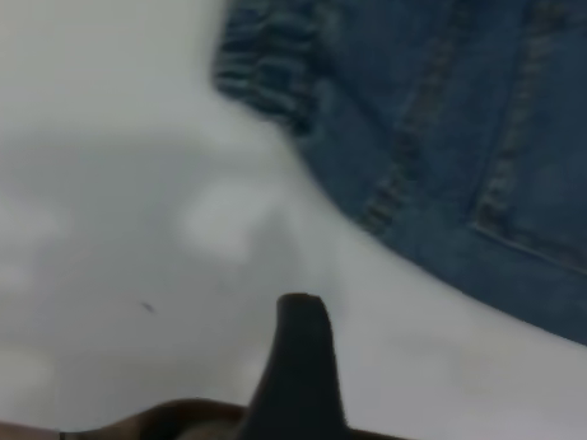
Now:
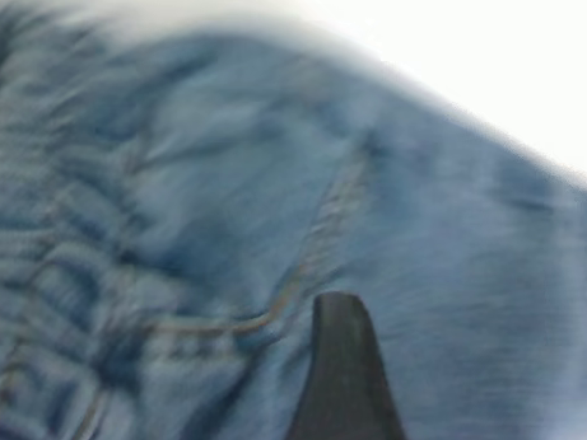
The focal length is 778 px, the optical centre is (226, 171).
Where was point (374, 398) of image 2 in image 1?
on the gripper
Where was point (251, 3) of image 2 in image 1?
out of view
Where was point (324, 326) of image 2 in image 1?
on the gripper
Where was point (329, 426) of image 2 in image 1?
on the gripper
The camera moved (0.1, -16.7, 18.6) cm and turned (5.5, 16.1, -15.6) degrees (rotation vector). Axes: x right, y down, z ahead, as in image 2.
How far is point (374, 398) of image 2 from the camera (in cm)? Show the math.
Same point in image 1: it moves with the camera, so can't triangulate
Depth by eye ≈ 9.4 cm
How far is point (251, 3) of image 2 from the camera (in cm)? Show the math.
Same point in image 1: out of view, so can't triangulate
Depth by eye ≈ 22.0 cm
